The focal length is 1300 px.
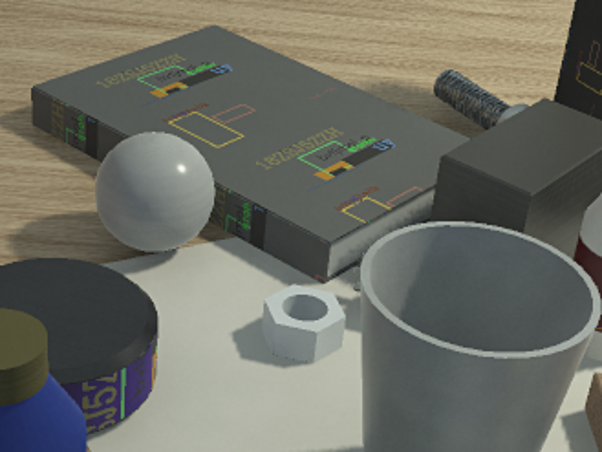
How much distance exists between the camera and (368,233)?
0.638 metres

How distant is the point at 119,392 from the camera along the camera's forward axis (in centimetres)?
50.7

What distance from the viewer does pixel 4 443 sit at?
37.3 centimetres

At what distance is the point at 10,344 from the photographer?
1.229 ft

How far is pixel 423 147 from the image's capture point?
2.302 ft

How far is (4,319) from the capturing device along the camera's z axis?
15.15 inches

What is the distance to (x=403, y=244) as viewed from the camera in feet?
1.579

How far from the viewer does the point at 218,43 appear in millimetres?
793

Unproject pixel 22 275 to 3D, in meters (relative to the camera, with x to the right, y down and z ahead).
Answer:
(-0.115, 0.020, 0.541)

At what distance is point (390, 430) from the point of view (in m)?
0.458
